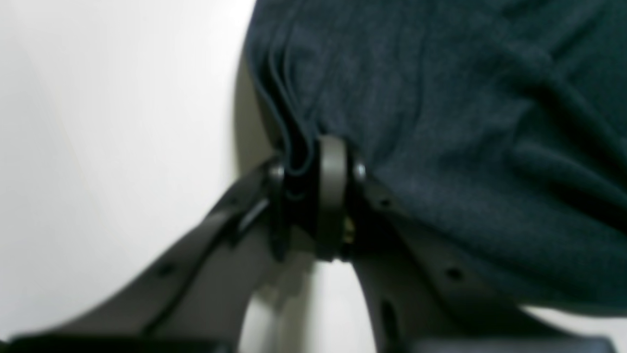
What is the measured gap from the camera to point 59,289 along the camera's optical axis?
0.11m

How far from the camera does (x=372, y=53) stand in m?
0.15

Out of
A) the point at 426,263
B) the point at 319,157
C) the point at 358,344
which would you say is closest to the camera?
the point at 426,263

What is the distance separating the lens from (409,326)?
66 mm

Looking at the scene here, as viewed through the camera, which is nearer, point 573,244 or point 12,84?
point 12,84

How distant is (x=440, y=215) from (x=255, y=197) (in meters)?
0.10

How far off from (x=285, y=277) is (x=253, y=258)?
0.05m

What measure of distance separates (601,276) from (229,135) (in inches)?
8.03

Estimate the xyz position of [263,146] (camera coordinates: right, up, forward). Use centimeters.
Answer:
(-2.3, 1.3, 13.4)

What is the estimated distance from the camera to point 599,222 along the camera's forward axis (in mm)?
165

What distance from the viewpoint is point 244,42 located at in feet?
0.43

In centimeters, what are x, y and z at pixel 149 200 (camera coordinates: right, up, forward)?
(-6.9, -1.0, 12.4)

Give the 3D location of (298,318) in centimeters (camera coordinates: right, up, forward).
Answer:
(-0.7, -6.3, 13.0)

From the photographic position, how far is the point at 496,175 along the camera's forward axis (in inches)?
6.18

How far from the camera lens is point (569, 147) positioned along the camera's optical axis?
0.17m

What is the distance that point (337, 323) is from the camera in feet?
0.44

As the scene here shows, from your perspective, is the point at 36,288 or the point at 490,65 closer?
the point at 36,288

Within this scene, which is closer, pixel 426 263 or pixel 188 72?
pixel 426 263

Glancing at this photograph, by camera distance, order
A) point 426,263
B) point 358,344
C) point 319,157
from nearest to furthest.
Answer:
point 426,263, point 319,157, point 358,344

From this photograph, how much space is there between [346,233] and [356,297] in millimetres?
53

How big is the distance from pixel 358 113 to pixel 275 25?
5.4 centimetres

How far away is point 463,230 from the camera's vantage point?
0.467ft

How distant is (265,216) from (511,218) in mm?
134
